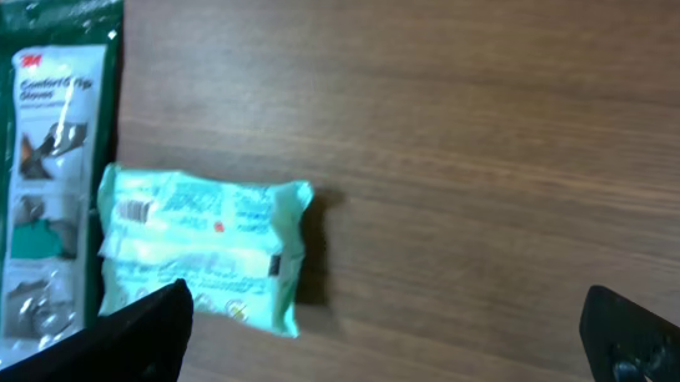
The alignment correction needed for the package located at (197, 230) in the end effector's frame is 9.9 centimeters to the left and 5.1 centimeters down.
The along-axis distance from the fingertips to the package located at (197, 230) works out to 10.2 centimeters.
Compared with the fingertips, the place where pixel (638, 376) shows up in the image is lower.
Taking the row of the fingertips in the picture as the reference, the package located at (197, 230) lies above it.
